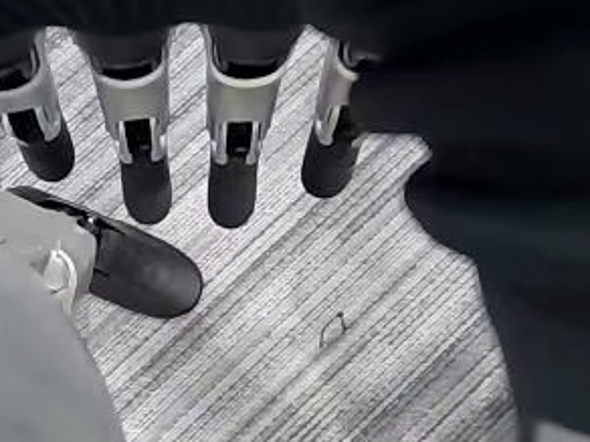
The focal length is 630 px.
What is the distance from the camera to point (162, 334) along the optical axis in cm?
51.8

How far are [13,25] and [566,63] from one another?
69 millimetres

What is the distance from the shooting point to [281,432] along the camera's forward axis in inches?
20.86

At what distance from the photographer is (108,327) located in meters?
0.508

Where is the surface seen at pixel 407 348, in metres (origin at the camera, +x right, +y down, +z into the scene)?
(0.098, 0.114, 0.572)

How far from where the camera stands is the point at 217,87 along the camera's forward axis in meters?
0.145

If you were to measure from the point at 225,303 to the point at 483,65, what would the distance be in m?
0.491

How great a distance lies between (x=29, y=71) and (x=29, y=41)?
0.016m

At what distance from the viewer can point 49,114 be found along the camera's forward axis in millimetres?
140

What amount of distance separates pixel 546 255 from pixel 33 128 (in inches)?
4.55

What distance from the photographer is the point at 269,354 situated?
53.9 centimetres

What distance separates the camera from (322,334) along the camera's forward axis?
21.83 inches

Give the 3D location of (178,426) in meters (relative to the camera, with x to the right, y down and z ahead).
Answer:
(-0.097, 0.174, 0.508)

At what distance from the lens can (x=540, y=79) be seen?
0.184 ft

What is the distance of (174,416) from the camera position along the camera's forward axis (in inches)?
20.01

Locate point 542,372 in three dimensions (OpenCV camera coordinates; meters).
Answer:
(0.025, 0.016, 0.069)

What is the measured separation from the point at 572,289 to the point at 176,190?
49.8 cm
